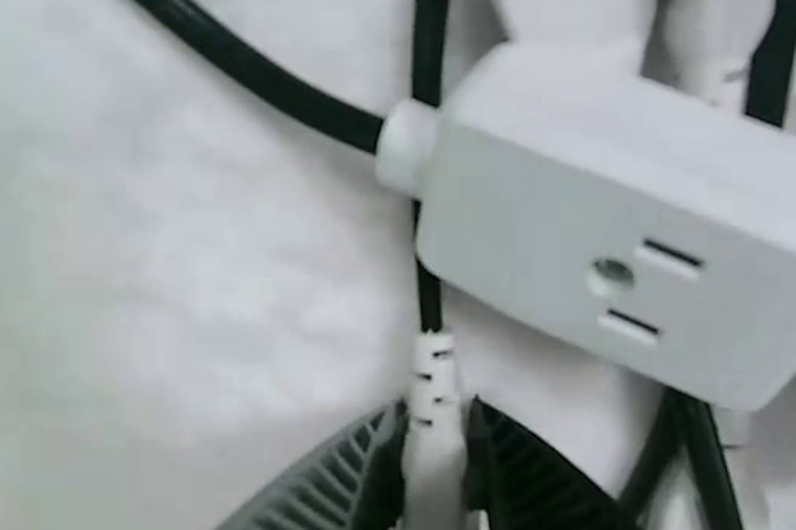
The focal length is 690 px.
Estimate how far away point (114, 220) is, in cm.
10.8
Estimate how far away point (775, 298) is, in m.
0.072
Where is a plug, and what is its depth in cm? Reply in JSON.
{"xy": [650, 226], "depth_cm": 7.2}
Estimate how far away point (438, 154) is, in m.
0.080
